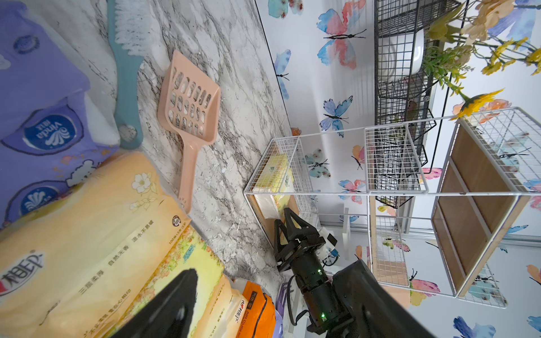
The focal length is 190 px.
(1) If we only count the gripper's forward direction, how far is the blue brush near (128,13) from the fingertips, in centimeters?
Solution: About 19.0cm, forward only.
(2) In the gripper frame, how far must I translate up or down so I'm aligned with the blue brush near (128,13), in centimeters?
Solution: Move 13.8cm up.
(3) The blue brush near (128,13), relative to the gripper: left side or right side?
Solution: It's left for the blue brush near (128,13).
